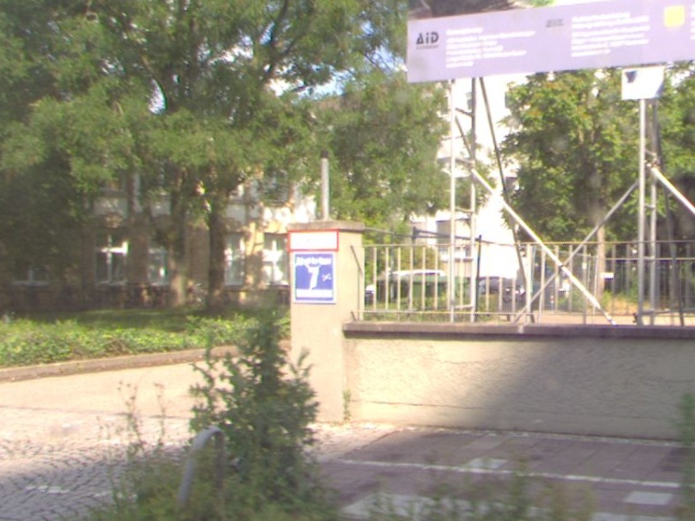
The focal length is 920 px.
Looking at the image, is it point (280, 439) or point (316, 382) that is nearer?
point (280, 439)

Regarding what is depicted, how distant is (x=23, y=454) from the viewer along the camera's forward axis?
29.9 feet

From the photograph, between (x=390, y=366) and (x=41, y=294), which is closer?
(x=390, y=366)

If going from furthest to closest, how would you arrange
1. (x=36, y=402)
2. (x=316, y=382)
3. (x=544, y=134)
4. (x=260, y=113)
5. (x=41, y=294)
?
(x=41, y=294) → (x=544, y=134) → (x=260, y=113) → (x=36, y=402) → (x=316, y=382)

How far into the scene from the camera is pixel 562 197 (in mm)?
35693

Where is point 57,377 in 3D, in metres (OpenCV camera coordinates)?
(-4.29, 1.73, 15.00)

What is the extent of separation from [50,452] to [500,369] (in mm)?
4220

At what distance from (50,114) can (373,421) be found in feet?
40.0

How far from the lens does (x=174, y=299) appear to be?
114 feet

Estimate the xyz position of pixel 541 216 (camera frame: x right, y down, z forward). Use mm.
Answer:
(8297, -1853, 38756)

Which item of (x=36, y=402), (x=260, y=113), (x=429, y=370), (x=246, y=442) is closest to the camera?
(x=246, y=442)

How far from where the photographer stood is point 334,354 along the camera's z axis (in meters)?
9.62

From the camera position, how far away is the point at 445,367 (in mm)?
8932

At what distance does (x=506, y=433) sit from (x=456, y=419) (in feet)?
1.80

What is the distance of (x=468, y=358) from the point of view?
8802 mm

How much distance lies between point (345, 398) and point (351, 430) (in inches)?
12.9

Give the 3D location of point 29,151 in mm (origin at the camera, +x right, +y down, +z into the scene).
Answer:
(-6049, -2015, 19540)

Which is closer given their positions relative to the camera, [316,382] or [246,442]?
[246,442]

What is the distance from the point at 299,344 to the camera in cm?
972

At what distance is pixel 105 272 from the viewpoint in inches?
1712

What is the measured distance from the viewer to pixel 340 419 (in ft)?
31.4

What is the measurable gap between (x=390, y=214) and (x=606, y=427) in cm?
1581

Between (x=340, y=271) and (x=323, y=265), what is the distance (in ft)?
1.09
